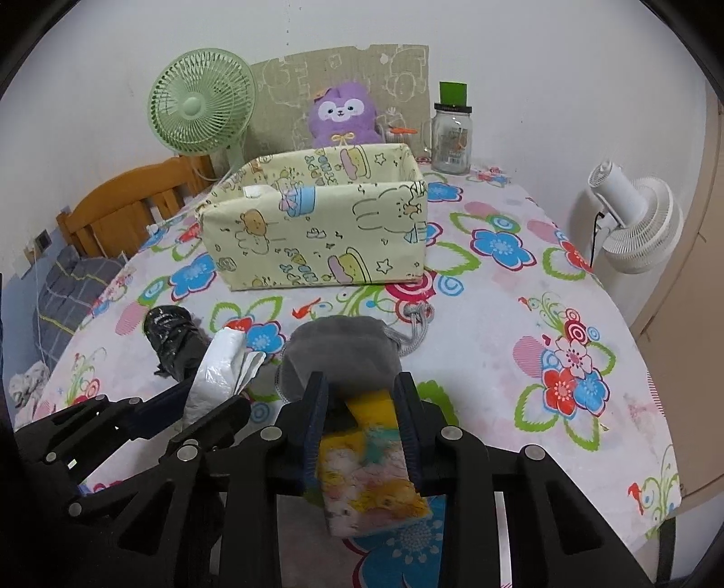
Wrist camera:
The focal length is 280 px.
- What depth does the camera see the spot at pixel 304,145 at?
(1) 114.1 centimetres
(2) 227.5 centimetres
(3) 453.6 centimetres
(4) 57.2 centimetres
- (4)
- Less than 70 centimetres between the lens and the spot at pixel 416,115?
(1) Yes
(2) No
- (1)
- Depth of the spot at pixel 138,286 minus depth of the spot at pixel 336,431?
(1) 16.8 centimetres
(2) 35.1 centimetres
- (1)
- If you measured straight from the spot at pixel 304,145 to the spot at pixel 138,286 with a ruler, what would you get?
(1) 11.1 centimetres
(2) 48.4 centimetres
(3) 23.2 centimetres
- (2)
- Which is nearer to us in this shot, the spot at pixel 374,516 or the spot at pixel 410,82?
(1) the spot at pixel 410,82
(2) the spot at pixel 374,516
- (2)
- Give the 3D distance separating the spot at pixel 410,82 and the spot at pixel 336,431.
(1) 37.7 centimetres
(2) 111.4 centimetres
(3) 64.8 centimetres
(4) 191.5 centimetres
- (3)
